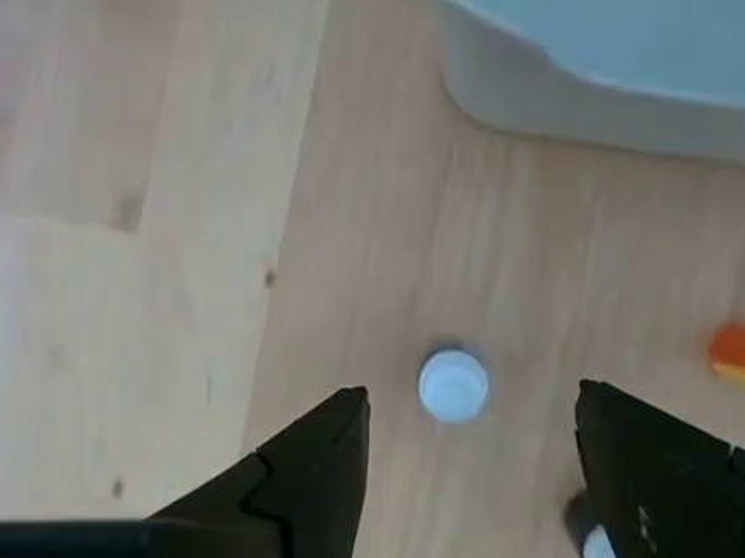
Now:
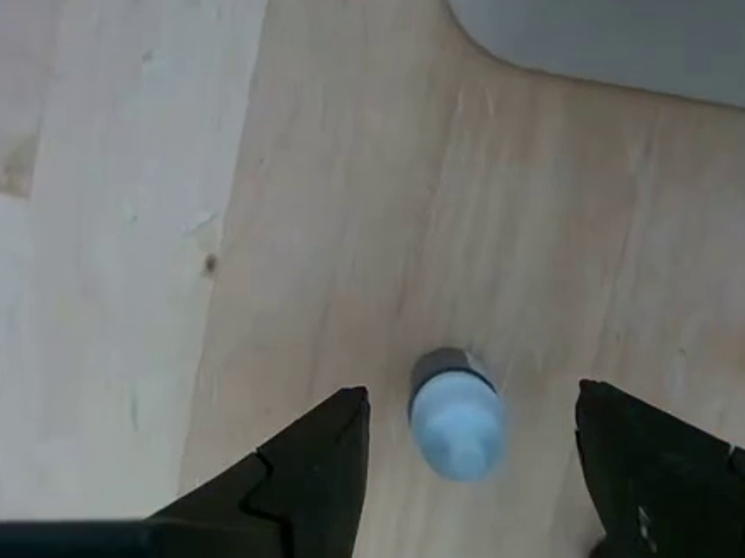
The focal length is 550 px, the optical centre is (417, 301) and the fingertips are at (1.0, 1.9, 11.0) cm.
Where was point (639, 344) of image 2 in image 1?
[598, 335]
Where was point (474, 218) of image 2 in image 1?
[468, 241]
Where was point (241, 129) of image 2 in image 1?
[293, 179]
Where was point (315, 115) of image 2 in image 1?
[348, 168]
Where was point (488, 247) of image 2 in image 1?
[479, 263]
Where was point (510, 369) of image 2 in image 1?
[499, 355]
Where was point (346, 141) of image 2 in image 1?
[371, 186]
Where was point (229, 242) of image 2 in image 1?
[283, 262]
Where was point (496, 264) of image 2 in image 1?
[486, 275]
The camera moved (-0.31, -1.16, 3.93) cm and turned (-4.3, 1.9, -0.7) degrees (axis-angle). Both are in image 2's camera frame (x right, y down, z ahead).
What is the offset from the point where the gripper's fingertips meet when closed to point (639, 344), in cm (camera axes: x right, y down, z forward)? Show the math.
Match in image 1: (598, 335)
Lens distortion: small
Corrected for the turn = (598, 335) rotated by (4.3, -1.9, 0.7) degrees = (577, 296)
Parallax in x = 577 - 639 = -62 px
Pixels from centre = 577 - 417 = 160 px
Depth = (focal length · move right - pixels from centre · move ahead) / parallax = (550 · (-0.31) - 160 · 3.93) / (-62) = (-170.5 - 628.8) / (-62) = -799.3 / (-62) = 12.9 cm
Right of the camera = (x - centre x) · depth / focal length = (639 - 417) · 12.9 / 550 = 5.2 cm
Down from the camera = (y - centre y) · depth / focal length = (344 - 301) · 12.9 / 550 = 1.0 cm
From the fingertips = (right, down, depth) - fingertips = (5.2, 1.0, 12.9) - (1.0, 1.9, 11.0) = (4.2, -0.9, 1.9) cm
Is that point where the fingertips would close? no
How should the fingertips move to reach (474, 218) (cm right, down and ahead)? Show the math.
Match in image 1: (468, 241)
Lens distortion: small
Corrected for the turn = (468, 241) rotated by (4.3, -1.9, 0.7) degrees = (451, 200)
Parallax in x = 451 - 474 = -23 px
Pixels from centre = 451 - 417 = 34 px
Depth = (focal length · move right - pixels from centre · move ahead) / parallax = (550 · (-0.31) - 34 · 3.93) / (-23) = (-170.5 - 133.62) / (-23) = -304.12 / (-23) = 13.2 cm
Right of the camera = (x - centre x) · depth / focal length = (474 - 417) · 13.2 / 550 = 1.4 cm
Down from the camera = (y - centre y) · depth / focal length = (218 - 301) · 13.2 / 550 = -2.0 cm
From the fingertips = (right, down, depth) - fingertips = (1.4, -2.0, 13.2) - (1.0, 1.9, 11.0) = (0.4, -3.9, 2.2) cm
Is that point where the fingertips would close? no
